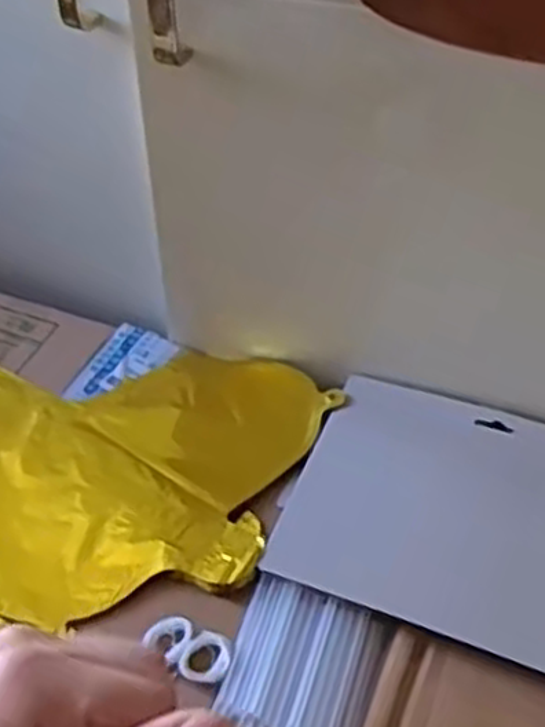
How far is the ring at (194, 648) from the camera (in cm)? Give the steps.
Opposite edges: (178, 659), (232, 659)
Physical size ~ 2.8 cm
Apparent size = 232 - 178 = 54 px
Focal length ~ 960 px
Depth = focal length * physical size / apparent size = 960 * 2.8 / 54 = 49.8 cm
